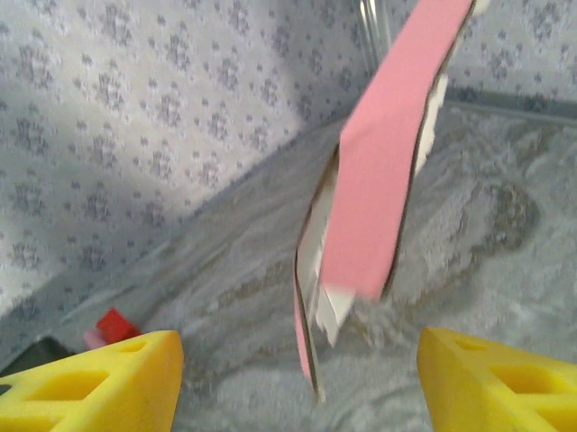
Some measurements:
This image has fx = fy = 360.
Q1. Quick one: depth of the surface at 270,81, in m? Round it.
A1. Roughly 0.63 m.

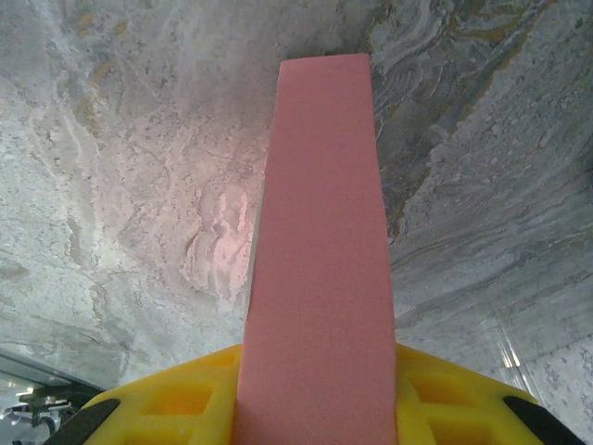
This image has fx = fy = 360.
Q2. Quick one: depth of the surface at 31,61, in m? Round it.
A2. Roughly 0.11 m.

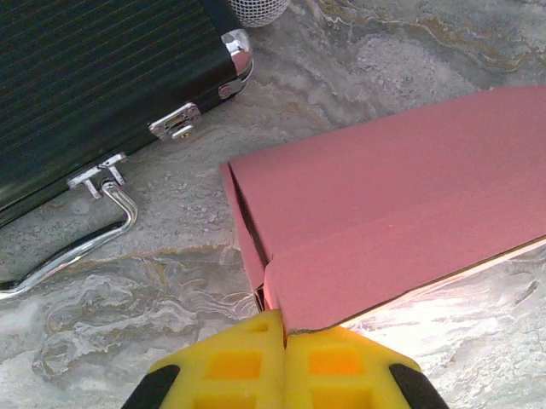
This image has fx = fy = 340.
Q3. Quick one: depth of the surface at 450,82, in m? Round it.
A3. Roughly 0.24 m.

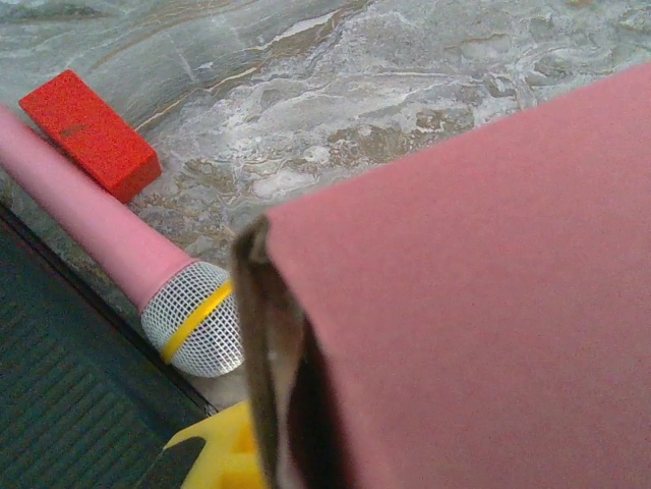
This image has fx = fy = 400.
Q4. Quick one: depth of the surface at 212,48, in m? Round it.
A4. Roughly 0.25 m.

